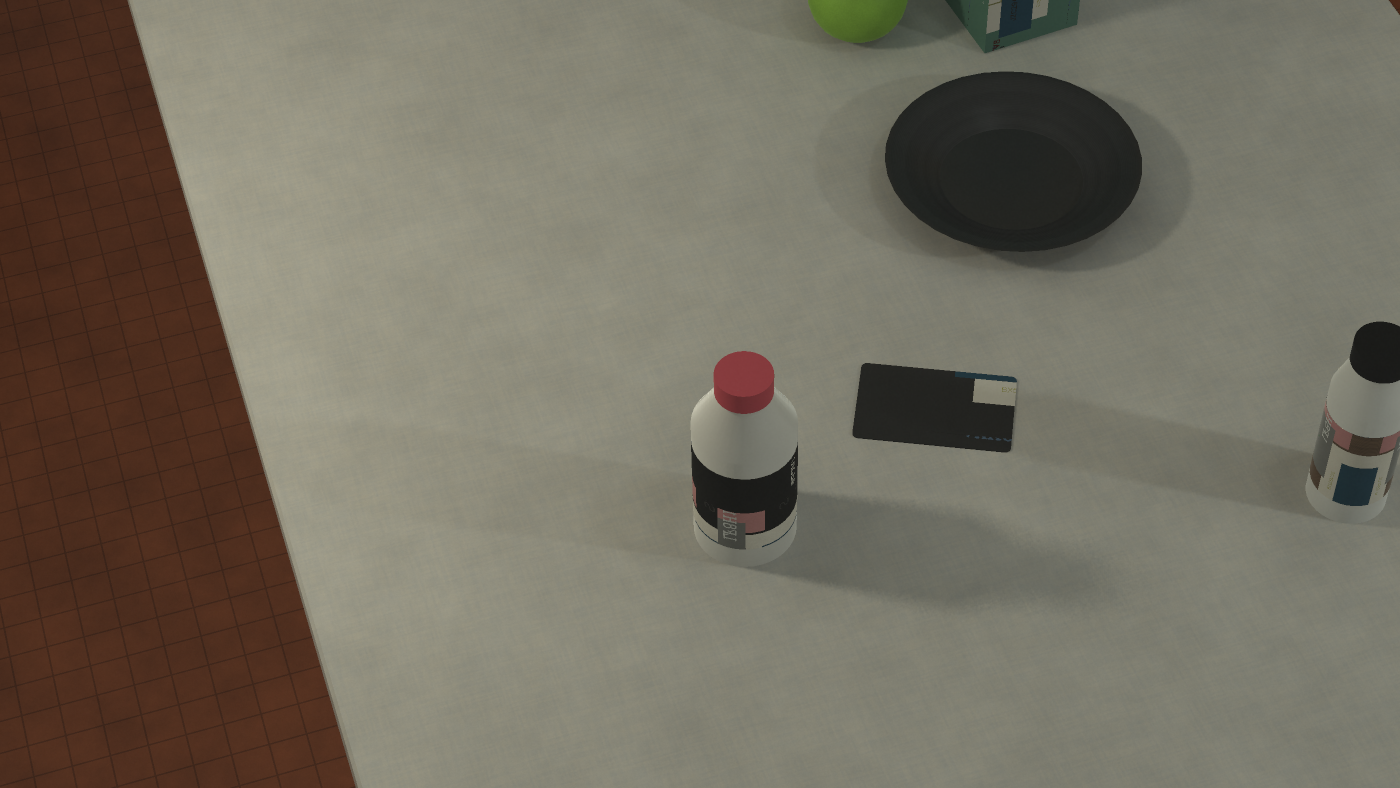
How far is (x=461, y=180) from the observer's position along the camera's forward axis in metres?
1.613

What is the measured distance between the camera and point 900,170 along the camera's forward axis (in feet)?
5.210

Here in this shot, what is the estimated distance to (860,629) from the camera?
4.581 feet

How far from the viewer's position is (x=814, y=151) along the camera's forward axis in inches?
63.93

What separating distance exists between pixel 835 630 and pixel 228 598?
117.8 centimetres

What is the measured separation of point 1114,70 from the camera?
1.665 m

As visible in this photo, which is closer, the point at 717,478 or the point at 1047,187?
the point at 717,478

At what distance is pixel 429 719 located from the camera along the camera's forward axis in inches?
53.75

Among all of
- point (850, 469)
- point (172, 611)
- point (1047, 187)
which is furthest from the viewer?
point (172, 611)

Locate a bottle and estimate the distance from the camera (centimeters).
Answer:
[744, 464], 135.9 centimeters

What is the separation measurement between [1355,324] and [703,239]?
14.63 inches

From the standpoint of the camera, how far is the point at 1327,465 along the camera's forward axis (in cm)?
141.3

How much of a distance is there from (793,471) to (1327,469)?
0.915 ft

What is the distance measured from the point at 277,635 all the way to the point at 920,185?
104.3cm

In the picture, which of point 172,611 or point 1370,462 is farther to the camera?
point 172,611

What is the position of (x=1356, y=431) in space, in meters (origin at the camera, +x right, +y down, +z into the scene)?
(0.332, 0.019, 1.381)

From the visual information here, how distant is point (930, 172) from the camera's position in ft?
5.251

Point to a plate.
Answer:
(1013, 161)

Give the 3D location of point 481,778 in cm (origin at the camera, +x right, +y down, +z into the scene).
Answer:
(-10.7, 18.9, 134.2)
